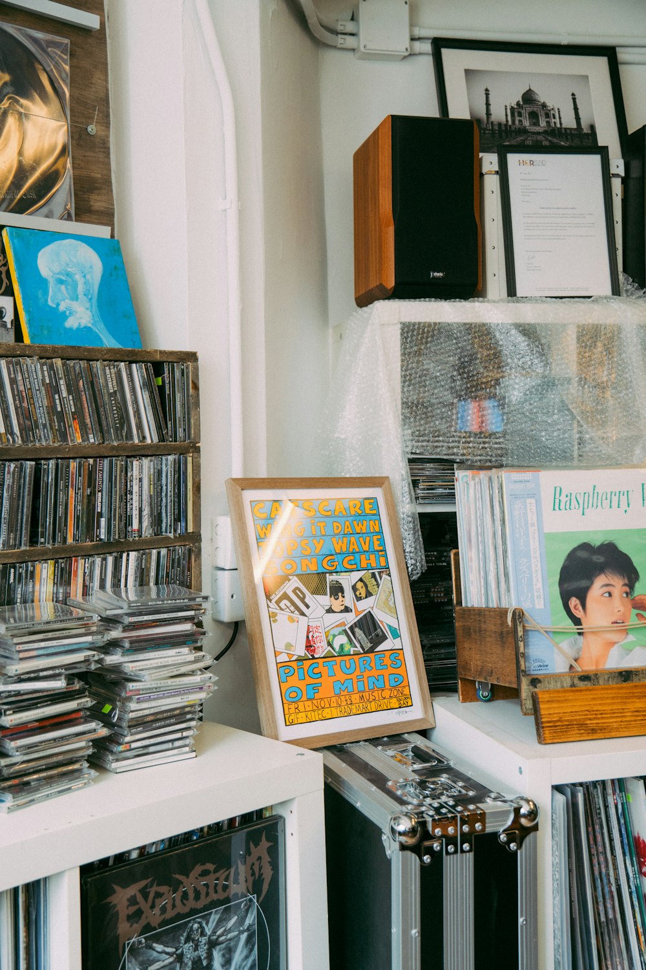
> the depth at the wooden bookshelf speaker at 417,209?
Around 216.2 cm.
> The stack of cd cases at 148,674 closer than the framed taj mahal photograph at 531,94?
Yes
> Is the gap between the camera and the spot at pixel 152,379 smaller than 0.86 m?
No
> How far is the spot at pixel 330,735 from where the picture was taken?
The spot at pixel 330,735 sits about 190.4 cm away.
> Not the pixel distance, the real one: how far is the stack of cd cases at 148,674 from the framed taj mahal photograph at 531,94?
That's roughly 141.2 cm.
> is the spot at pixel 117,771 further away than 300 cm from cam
No
